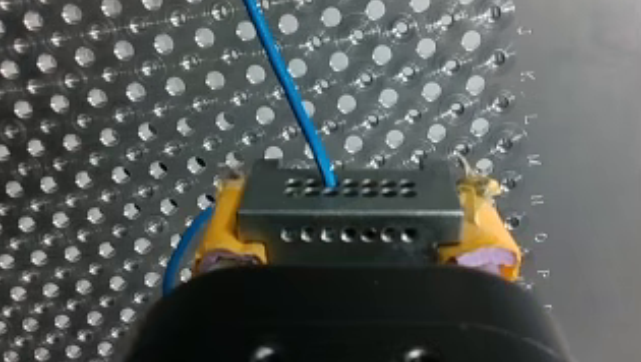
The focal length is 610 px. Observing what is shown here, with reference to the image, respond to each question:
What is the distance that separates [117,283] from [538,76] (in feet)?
0.871

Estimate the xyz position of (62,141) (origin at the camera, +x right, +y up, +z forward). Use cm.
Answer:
(-14.2, 2.2, 34.7)

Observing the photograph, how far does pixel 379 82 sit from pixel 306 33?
0.044 metres

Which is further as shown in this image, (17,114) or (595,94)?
(17,114)

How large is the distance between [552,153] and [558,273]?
2.71 inches

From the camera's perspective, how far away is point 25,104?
34.3 centimetres

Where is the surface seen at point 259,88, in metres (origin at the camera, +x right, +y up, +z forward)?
(-0.032, 0.048, 0.321)

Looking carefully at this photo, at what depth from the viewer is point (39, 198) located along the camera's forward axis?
361 millimetres

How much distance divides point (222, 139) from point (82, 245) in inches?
4.37

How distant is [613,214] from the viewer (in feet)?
1.030

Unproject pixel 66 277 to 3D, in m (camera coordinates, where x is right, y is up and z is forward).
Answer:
(-0.152, -0.058, 0.377)

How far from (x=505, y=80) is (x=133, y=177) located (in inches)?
8.16

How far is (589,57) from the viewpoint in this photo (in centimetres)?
29.0

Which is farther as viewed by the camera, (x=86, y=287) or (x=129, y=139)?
(x=86, y=287)

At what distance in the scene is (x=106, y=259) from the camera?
36.9 centimetres

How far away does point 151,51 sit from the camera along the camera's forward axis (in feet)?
1.059

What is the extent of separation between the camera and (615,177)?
308mm

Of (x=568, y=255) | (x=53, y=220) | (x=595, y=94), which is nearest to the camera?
(x=595, y=94)

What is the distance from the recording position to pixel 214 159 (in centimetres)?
33.7

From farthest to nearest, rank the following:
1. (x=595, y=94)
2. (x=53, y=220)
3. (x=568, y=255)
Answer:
(x=53, y=220) → (x=568, y=255) → (x=595, y=94)

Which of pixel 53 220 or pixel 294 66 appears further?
pixel 53 220

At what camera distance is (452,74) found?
11.91 inches

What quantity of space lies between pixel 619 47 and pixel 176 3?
21.9 cm
